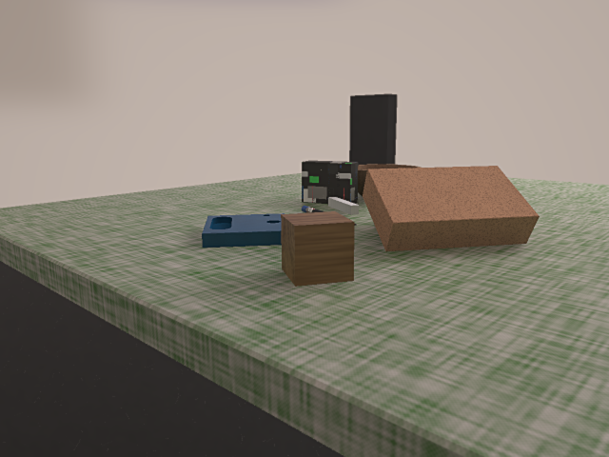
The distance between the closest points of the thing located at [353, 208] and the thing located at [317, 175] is 6 mm.
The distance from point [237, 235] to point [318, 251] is 129 mm.
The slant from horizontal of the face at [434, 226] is 63°.
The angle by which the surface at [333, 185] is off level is 90°.
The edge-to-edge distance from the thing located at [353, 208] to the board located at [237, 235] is 96 mm.
